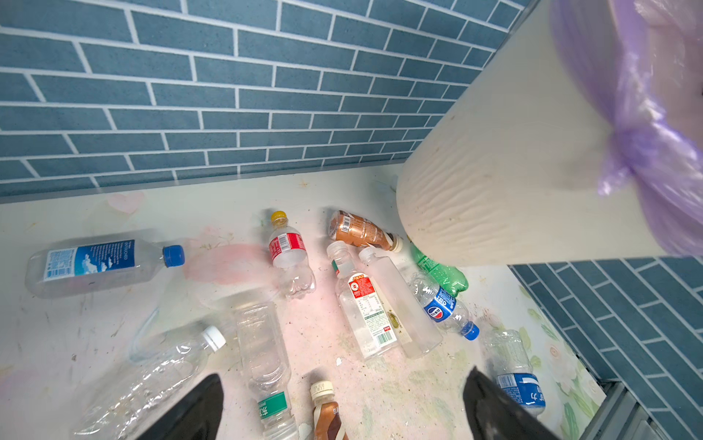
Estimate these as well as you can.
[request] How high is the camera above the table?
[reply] The lens's height over the table is 16.7 in.
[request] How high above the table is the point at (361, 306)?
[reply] Measured up from the table, the point at (361, 306) is at 2.0 in.
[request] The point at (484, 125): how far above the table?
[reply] Relative to the table, the height of the point at (484, 125) is 13.4 in.
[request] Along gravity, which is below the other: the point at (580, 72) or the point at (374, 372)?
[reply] The one that's lower is the point at (374, 372).
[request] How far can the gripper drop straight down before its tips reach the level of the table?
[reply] The fingertips are 12.7 in off the table.
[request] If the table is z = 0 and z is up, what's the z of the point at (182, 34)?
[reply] Measured up from the table, the point at (182, 34) is at 9.3 in.
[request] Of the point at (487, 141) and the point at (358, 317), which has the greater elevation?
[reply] Of the point at (487, 141) and the point at (358, 317), the point at (487, 141) is higher.
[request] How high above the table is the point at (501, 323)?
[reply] Measured up from the table, the point at (501, 323) is at 0.0 in.
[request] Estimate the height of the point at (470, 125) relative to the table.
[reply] Relative to the table, the height of the point at (470, 125) is 13.0 in.
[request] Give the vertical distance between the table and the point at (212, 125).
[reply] The point at (212, 125) is 3.9 in above the table.
